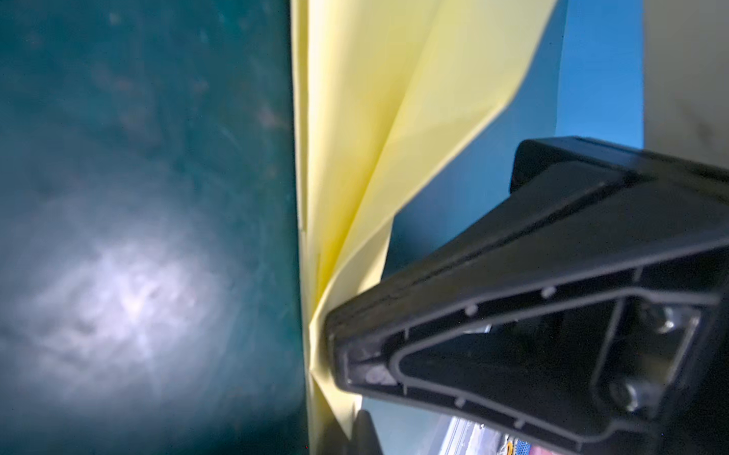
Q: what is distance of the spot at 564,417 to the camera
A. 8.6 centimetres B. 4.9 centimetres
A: A. 8.6 centimetres
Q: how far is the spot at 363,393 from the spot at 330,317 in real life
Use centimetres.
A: 1.8 centimetres
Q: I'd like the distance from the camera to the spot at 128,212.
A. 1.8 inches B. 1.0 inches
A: A. 1.8 inches
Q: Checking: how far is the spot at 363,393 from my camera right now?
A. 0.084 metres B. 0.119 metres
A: A. 0.084 metres
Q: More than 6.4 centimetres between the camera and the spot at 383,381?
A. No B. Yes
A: B. Yes
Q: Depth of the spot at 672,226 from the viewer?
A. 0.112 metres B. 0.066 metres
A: B. 0.066 metres
